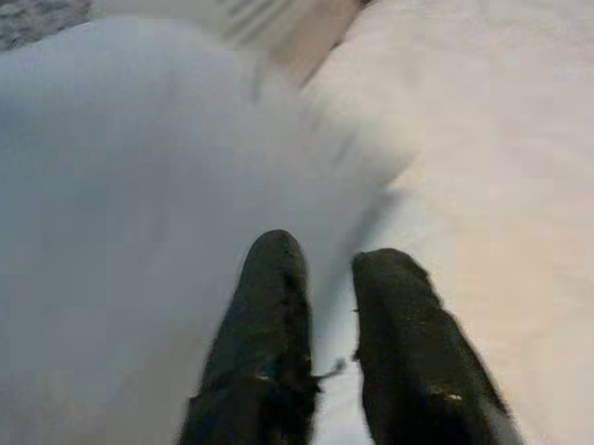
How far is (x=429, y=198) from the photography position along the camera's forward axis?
0.37 m

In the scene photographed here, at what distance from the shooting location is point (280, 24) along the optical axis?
23.72 inches

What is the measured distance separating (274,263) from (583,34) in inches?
25.55

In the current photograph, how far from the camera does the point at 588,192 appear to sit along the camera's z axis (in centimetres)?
33.4

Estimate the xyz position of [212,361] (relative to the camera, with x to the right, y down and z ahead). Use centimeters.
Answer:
(-1.3, 2.2, 6.3)

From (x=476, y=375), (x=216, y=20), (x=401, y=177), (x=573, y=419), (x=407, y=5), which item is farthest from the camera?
(x=407, y=5)

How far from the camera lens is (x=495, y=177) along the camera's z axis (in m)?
0.37

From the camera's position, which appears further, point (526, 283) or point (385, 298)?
point (526, 283)

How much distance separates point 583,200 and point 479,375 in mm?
339

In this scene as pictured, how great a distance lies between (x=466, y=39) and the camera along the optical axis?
607 mm

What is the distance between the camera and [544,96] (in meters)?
0.46

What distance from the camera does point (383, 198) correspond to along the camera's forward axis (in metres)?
0.38

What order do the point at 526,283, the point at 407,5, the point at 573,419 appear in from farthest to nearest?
the point at 407,5, the point at 526,283, the point at 573,419

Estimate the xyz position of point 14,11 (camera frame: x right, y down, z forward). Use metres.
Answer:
(-0.210, -0.157, 0.305)

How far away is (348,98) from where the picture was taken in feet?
1.81

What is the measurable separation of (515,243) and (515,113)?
20.2 centimetres

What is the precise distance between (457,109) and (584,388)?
333mm

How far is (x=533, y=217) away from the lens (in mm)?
327

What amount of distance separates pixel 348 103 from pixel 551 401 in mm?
414

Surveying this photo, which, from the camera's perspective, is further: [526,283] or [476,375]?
[526,283]

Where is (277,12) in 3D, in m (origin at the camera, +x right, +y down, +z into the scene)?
(-0.029, -0.308, 0.599)

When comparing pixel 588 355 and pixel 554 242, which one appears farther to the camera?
pixel 554 242

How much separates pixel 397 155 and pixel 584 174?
0.16 m
